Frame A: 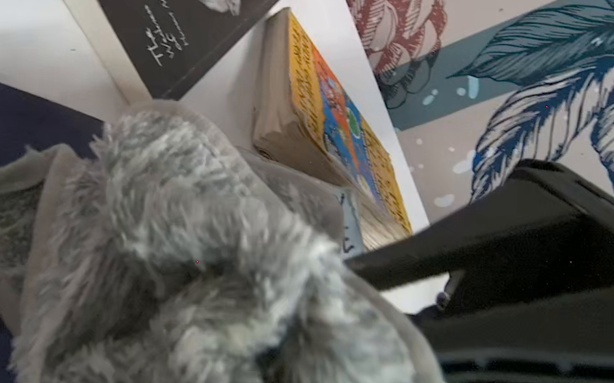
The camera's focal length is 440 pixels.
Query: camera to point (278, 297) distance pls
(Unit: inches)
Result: About 3.3 inches.
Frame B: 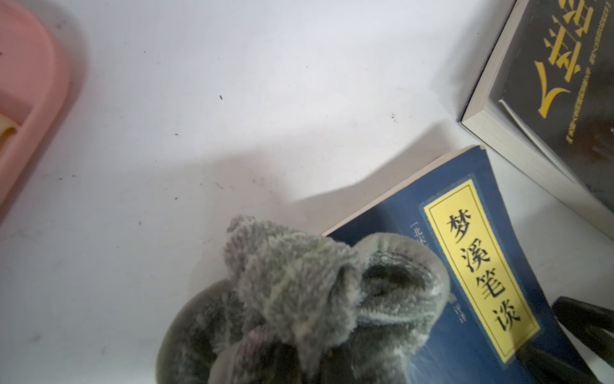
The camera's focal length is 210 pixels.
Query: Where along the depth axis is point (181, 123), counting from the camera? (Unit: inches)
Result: About 4.5 inches.
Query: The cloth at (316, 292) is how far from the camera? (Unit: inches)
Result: About 2.6 inches.
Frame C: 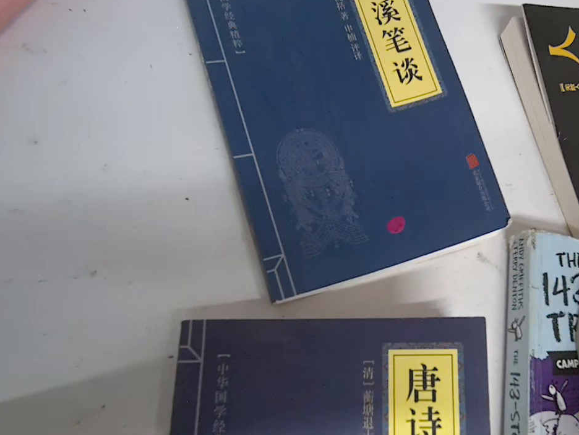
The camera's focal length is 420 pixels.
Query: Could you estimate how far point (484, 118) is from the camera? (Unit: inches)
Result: About 10.1 inches.
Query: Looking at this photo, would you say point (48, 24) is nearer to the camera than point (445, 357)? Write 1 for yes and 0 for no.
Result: 0
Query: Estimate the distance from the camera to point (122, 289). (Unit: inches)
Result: About 7.9 inches.
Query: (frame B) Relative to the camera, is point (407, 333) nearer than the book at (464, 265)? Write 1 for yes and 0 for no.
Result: 1
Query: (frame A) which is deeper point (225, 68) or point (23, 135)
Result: Point (225, 68).
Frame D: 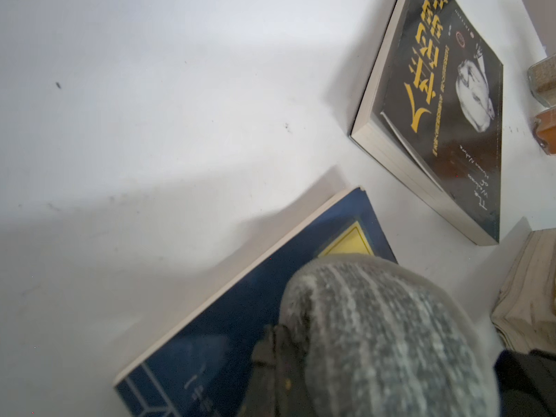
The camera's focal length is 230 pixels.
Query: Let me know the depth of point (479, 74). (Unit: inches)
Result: About 9.1 inches.
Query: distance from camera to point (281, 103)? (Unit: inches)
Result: About 5.3 inches.
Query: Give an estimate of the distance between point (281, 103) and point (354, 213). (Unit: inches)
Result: About 2.8 inches.
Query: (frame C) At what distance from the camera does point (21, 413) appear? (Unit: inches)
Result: About 7.1 inches.
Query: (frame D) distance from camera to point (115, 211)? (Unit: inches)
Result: About 3.5 inches.
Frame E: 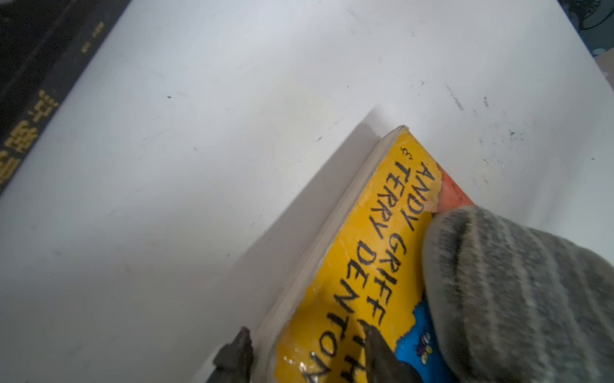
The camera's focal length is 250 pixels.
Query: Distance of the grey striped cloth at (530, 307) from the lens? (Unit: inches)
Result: About 3.9 inches.
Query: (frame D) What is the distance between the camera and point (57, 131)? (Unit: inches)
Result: About 3.4 inches.
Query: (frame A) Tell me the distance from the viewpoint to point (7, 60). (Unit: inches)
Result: About 5.7 inches.
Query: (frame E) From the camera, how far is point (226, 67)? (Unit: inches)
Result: About 5.0 inches.
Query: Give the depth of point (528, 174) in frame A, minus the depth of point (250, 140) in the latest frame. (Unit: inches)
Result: 1.1 inches.
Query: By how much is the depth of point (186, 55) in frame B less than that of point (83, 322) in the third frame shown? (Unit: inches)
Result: 3.0 inches.
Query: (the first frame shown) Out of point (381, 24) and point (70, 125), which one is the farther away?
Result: Point (381, 24).
